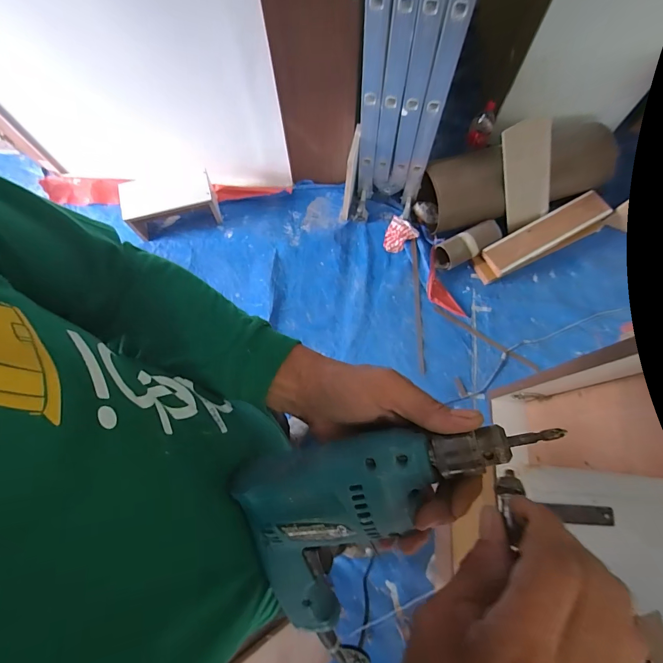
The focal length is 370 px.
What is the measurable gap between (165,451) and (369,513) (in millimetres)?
142

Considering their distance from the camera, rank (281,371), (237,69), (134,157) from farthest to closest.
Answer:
(134,157), (237,69), (281,371)

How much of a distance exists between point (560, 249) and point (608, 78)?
64.0 centimetres

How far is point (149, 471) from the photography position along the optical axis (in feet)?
0.728

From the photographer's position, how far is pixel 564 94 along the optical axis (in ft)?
4.888

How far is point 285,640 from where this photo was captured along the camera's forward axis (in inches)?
36.09

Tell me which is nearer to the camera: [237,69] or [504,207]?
[237,69]

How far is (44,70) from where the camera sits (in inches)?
55.04

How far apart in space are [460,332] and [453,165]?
68.2 centimetres

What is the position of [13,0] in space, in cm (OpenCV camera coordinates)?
(-101.6, -105.9, 118.2)

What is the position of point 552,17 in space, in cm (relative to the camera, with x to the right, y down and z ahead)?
(77.0, -109.1, 128.4)

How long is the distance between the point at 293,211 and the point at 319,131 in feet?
1.208

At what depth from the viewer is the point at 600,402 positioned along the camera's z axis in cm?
56.2

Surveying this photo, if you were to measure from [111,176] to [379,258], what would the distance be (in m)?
1.368

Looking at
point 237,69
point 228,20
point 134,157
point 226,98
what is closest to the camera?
point 228,20

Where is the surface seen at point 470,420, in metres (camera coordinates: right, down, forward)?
(0.090, 0.058, 0.239)

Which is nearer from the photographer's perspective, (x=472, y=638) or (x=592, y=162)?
(x=472, y=638)

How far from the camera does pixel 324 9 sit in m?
1.108

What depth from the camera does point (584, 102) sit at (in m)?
1.496

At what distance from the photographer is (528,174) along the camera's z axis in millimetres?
1437

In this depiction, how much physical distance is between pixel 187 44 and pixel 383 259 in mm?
1078

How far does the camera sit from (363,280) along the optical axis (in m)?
1.632
